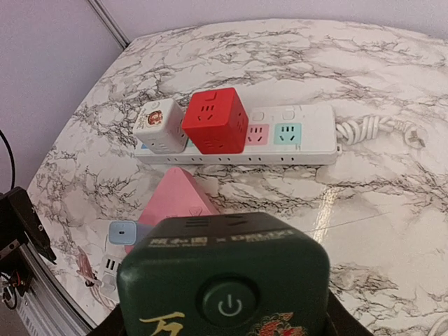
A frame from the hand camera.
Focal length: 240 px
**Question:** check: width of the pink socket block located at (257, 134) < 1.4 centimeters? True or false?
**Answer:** false

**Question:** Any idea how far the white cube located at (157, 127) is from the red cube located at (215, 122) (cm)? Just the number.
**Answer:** 8.0

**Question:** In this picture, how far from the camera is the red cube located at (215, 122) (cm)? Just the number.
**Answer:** 26.1

